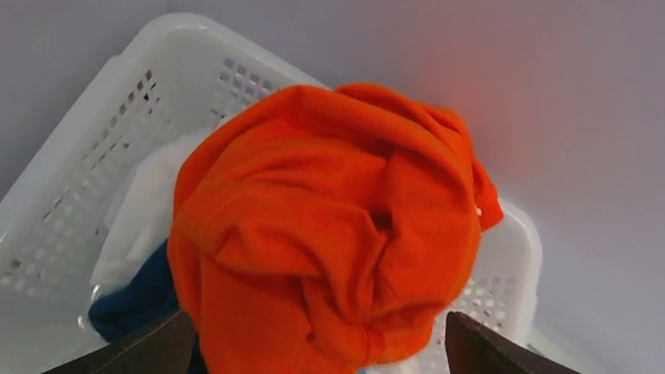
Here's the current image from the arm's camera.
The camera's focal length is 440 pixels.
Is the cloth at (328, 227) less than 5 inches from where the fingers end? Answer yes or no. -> yes
